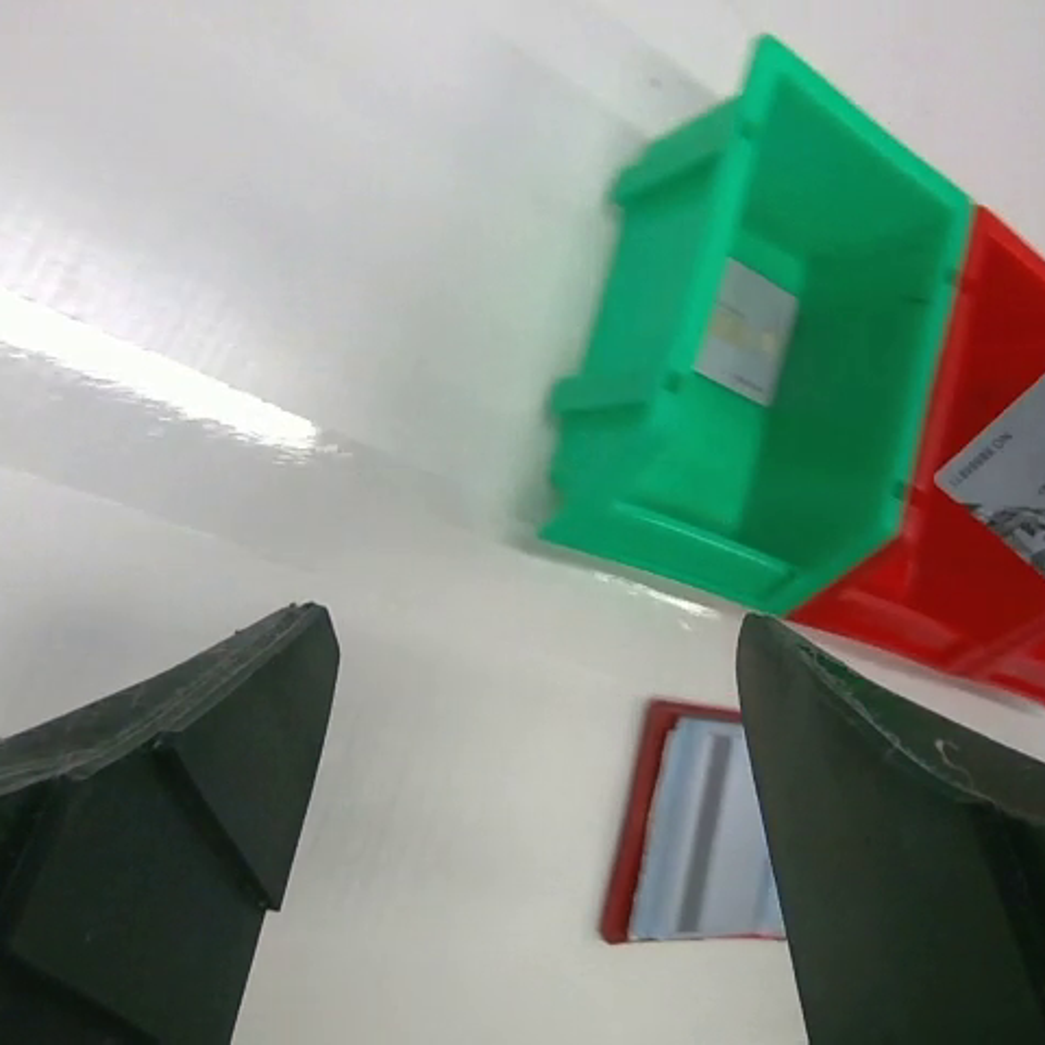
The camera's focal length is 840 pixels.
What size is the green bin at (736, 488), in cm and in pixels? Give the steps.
Physical size ≈ 18.8 cm
Edge pixels: (690, 584), (834, 89)
Size in pixels = √((834 − 690)² + (584 − 89)²) = 516 px
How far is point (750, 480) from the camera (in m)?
0.386
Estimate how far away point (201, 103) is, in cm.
26.8
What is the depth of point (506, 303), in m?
0.325
